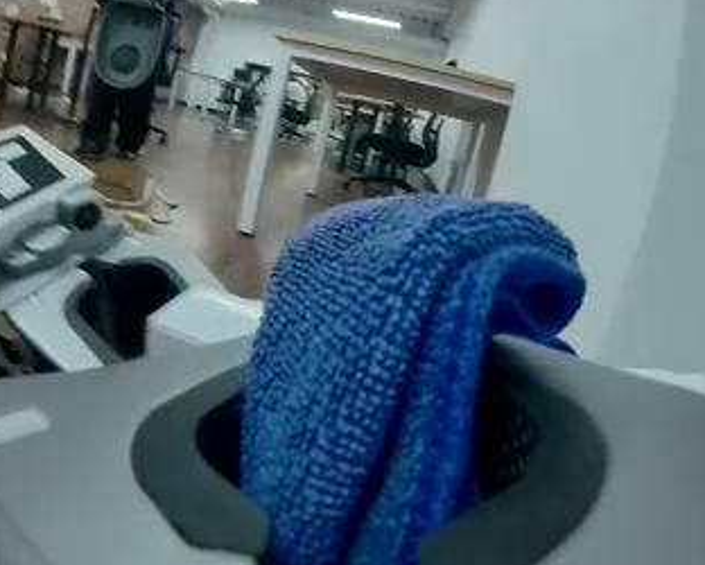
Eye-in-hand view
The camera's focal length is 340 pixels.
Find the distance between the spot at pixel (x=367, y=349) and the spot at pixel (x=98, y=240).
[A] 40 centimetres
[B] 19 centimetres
[B] 19 centimetres
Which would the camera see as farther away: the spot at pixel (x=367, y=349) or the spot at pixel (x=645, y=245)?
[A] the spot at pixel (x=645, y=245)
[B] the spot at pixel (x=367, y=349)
[A] the spot at pixel (x=645, y=245)
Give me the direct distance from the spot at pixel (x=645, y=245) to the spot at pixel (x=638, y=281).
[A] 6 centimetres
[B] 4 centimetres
[B] 4 centimetres
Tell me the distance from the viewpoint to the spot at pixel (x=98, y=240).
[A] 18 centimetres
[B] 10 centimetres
[A] 18 centimetres
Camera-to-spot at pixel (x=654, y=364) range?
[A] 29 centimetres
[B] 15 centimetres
[A] 29 centimetres
